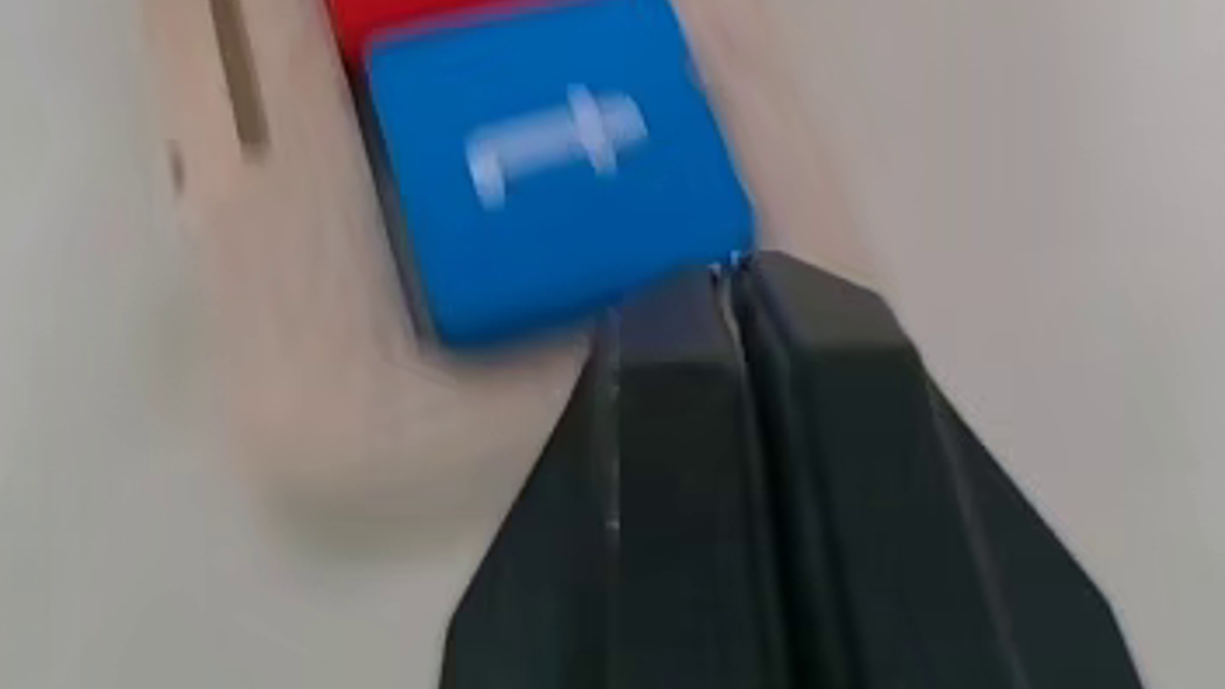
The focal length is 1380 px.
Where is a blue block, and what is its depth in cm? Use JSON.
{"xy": [558, 161], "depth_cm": 12.0}
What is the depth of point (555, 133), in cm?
12.1
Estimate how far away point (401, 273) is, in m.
0.12
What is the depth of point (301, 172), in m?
0.12
